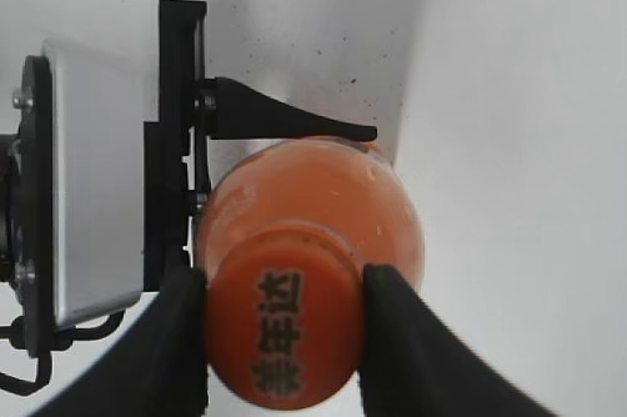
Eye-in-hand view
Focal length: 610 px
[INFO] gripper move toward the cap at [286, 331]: 0.0 centimeters left / 0.1 centimeters down / 0.5 centimeters back
